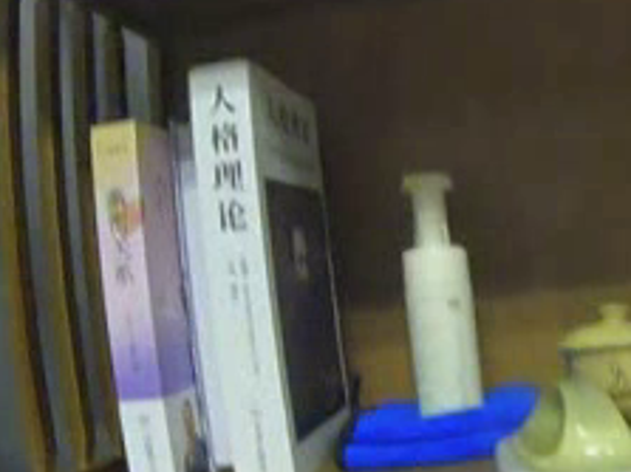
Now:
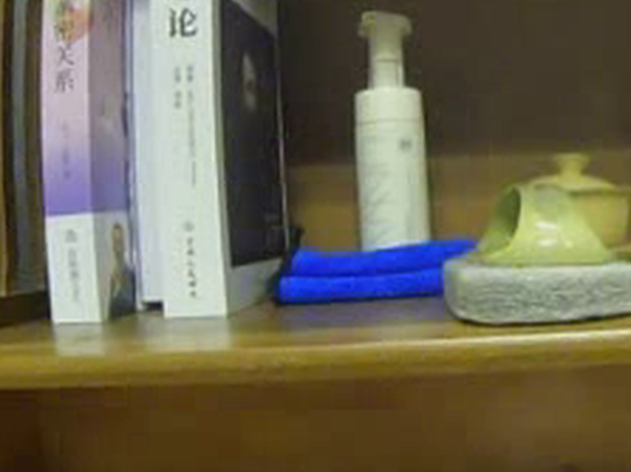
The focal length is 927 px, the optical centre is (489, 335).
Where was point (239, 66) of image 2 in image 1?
[288, 242]
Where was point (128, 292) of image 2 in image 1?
[201, 460]
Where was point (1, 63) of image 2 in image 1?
[59, 242]
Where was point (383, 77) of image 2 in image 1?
[428, 237]
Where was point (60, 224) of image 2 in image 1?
[133, 406]
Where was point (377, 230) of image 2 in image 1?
[432, 387]
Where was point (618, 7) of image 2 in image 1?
out of view
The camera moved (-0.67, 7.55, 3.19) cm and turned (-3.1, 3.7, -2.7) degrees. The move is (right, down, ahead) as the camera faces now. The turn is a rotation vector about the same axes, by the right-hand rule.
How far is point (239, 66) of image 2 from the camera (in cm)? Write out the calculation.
In image 1: (288, 242)
Lens distortion: too large to triangulate
Depth ≈ 49.5 cm
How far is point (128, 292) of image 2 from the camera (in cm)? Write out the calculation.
In image 1: (201, 460)
Lens distortion: too large to triangulate
Depth ≈ 48.9 cm
